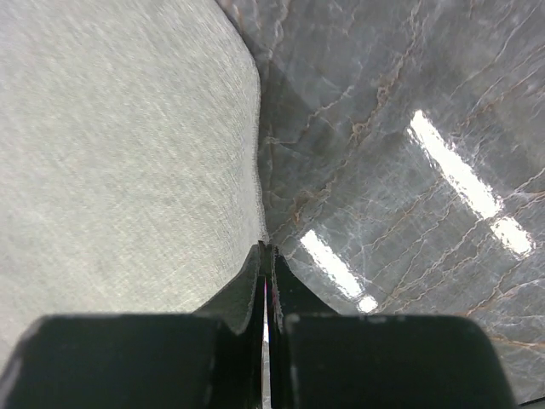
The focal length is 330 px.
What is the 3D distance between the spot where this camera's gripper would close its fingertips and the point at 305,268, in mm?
91

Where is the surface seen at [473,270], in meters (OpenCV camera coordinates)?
(0.121, 0.039, 0.198)

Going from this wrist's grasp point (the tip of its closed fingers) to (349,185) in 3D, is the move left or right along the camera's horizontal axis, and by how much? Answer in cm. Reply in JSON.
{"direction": "right", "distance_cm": 5.0}

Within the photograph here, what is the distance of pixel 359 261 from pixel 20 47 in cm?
29.4

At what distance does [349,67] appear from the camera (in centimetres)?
18.4

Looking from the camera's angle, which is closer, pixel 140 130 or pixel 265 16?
pixel 265 16

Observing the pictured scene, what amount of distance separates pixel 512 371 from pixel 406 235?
112 mm

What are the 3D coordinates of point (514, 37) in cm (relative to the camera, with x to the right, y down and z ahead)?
(11.6, -8.0, 15.7)

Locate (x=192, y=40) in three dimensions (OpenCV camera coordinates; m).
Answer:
(-0.049, -0.103, 0.206)

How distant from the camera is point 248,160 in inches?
8.66

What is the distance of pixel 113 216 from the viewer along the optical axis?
27.2 centimetres

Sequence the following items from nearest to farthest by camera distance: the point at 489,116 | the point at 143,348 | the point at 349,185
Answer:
the point at 143,348
the point at 489,116
the point at 349,185

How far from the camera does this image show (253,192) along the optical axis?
0.226m

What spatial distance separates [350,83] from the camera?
18.6 centimetres

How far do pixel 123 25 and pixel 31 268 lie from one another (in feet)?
0.842

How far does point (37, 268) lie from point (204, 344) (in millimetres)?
373

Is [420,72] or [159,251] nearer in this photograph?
[420,72]

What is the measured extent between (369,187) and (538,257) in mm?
101

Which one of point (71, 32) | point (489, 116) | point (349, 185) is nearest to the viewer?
point (489, 116)

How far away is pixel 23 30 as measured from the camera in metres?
0.243

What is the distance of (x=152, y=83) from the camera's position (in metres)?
0.224

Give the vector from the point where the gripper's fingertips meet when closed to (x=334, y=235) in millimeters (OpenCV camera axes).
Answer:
(43, -1, 69)

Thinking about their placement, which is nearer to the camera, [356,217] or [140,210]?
[356,217]

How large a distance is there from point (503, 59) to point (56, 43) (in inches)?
11.13

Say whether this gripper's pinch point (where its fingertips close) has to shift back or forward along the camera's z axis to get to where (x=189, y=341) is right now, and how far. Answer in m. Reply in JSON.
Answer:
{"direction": "back", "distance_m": 0.116}

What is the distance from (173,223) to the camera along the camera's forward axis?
0.256m

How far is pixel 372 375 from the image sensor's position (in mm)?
31
